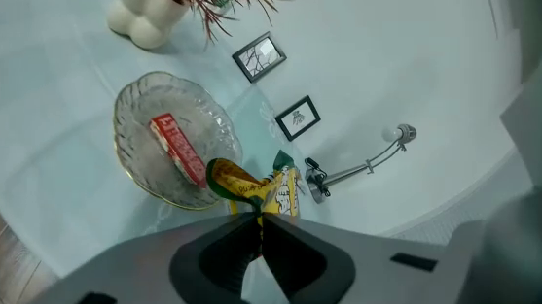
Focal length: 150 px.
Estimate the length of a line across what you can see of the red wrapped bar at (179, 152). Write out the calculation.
Real size ≈ 2.4 cm
Endpoints: (171, 158), (191, 145)
Apparent size = √((191 − 171)² + (158 − 145)²) = 24 px
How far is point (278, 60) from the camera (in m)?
0.467
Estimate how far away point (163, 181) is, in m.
0.122
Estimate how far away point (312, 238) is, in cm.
6.7
